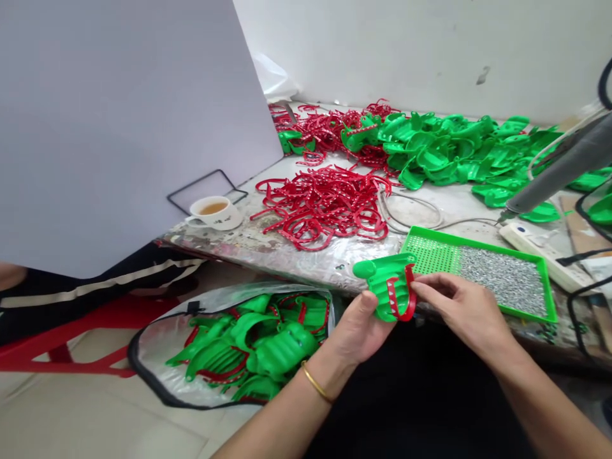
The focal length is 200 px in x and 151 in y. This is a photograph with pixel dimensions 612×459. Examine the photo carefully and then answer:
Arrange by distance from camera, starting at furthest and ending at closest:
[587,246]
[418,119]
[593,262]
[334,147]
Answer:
1. [334,147]
2. [418,119]
3. [587,246]
4. [593,262]

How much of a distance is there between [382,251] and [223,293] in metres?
0.405

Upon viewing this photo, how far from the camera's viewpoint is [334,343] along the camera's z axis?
0.768 ft

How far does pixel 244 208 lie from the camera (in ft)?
1.781

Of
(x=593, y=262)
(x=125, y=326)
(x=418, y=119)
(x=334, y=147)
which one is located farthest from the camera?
(x=125, y=326)

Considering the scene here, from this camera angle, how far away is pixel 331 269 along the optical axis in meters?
0.387

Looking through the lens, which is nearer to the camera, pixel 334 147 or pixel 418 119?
pixel 418 119

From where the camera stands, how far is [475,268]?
12.26 inches

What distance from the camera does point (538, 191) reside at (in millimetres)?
197

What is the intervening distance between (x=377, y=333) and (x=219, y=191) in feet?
1.725

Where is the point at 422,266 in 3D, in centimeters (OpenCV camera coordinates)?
(22.0, 9.3, 34.2)

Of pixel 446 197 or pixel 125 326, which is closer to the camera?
pixel 446 197

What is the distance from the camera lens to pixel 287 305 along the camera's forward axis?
1.736 ft

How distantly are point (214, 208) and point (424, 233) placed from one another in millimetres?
448

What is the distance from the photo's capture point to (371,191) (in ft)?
1.612

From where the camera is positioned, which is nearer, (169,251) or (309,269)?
(309,269)

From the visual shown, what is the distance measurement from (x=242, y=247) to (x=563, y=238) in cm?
71.6

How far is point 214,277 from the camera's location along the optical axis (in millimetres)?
1224

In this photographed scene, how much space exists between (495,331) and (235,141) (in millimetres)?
681

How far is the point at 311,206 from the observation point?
473mm

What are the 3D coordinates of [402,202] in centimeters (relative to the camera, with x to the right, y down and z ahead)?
(25.4, -9.4, 48.5)

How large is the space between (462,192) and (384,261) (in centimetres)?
43.3

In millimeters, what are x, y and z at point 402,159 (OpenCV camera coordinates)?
(290, -282, 555)
